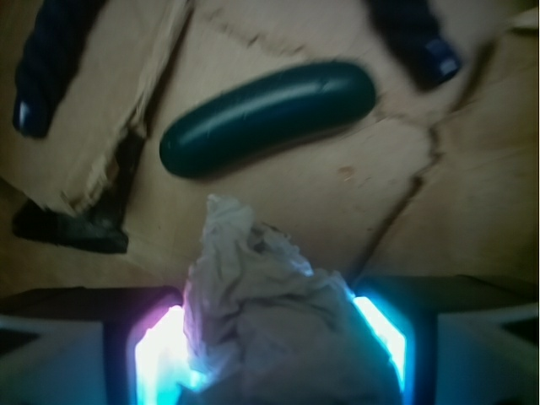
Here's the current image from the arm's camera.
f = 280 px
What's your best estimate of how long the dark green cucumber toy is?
About 70 mm.
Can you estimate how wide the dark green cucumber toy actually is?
About 20 mm.
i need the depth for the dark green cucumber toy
About 83 mm.
